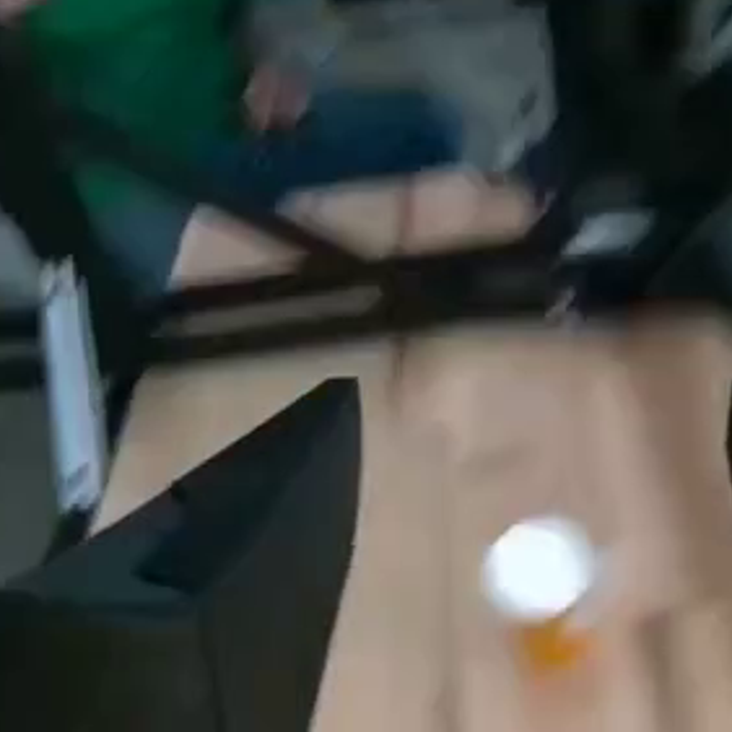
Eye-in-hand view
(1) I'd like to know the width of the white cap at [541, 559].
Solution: Something like 5.1 cm.
